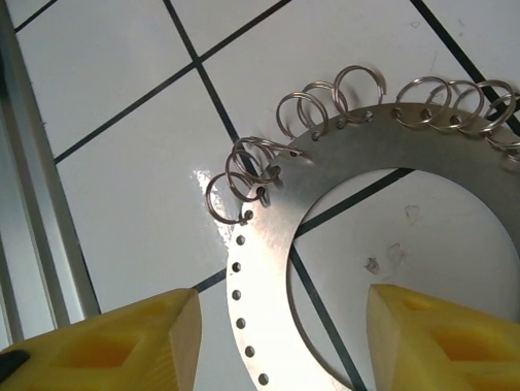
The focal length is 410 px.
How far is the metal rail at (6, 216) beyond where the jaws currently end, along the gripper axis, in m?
0.120

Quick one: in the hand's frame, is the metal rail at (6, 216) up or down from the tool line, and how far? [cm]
down by 5.8

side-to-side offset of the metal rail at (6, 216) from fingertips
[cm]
left by 15.3

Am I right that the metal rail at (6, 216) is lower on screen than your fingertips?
no

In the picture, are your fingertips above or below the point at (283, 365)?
above

